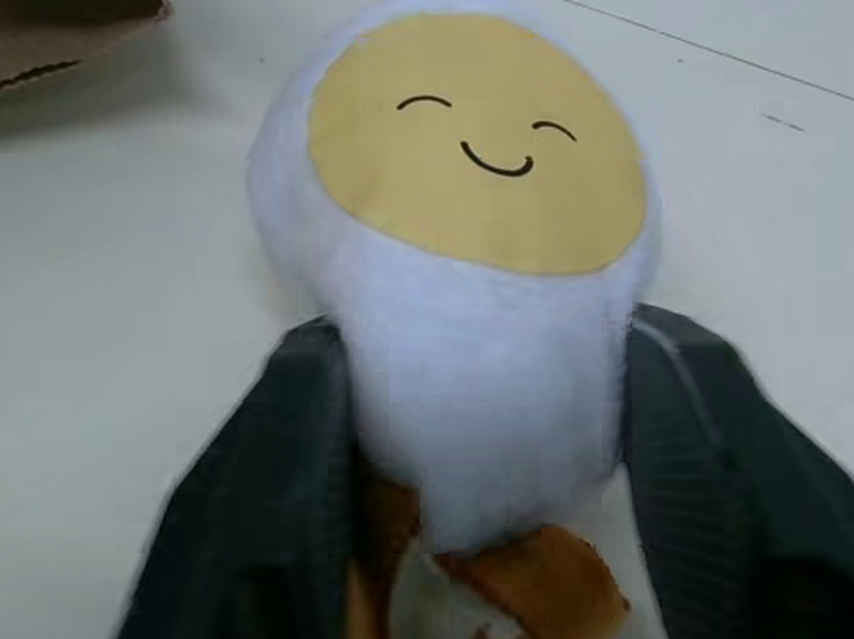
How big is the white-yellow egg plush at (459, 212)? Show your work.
Actual size ~ 7.3 cm
Edges: (363, 14), (594, 490)
Size in the image = sqrt((594 - 363)**2 + (490 - 14)**2) = 529 px
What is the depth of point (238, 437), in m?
0.068
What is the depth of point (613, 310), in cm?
8.8
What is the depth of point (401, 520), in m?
0.083
